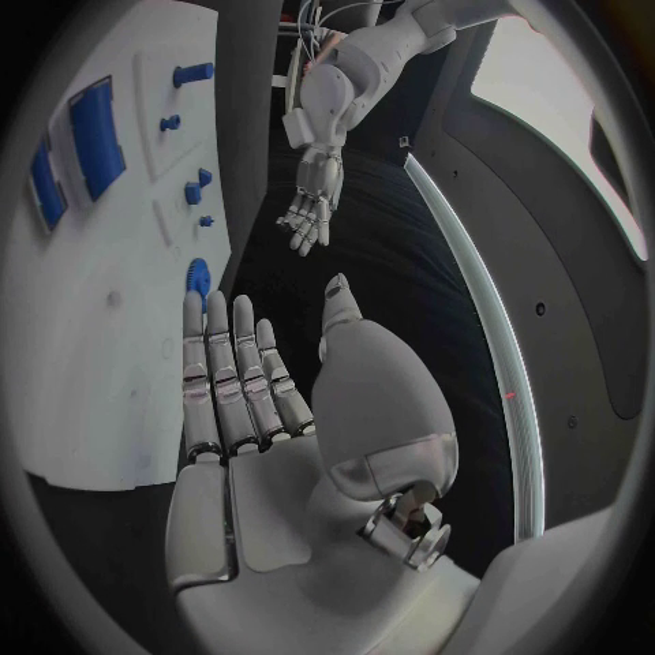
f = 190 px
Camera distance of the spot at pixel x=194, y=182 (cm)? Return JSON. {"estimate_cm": 19.0}
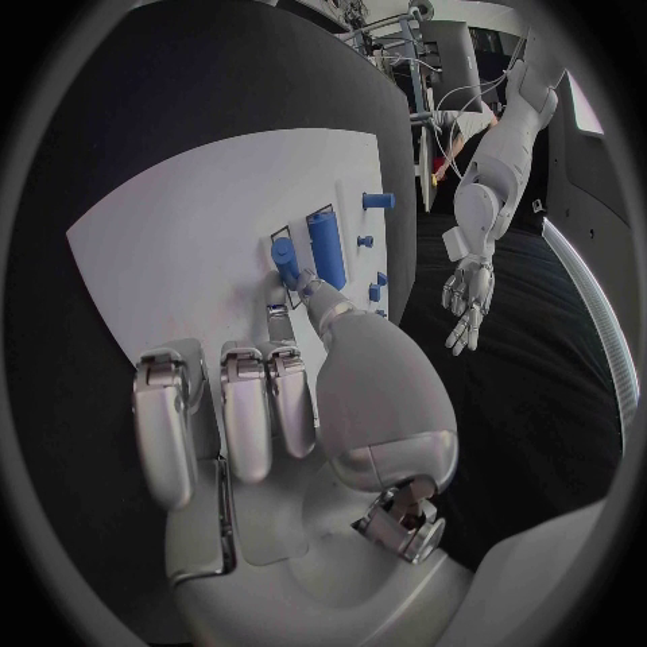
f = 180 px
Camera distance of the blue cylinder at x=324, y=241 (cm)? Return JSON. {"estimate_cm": 15.1}
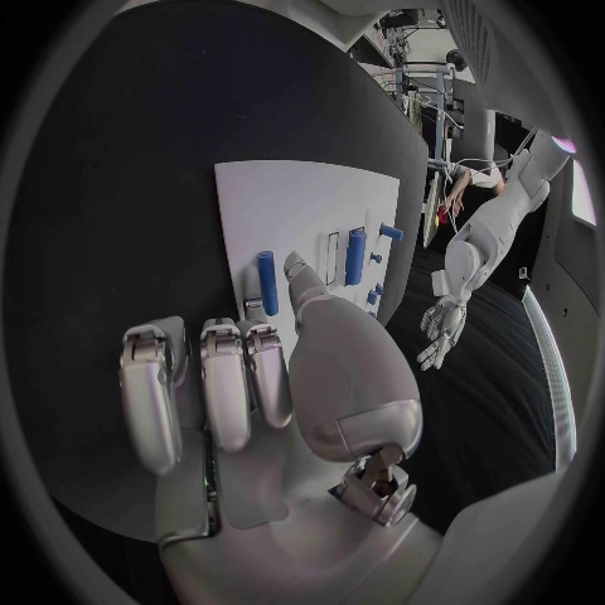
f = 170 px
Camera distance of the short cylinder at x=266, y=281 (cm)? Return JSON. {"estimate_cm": 14.5}
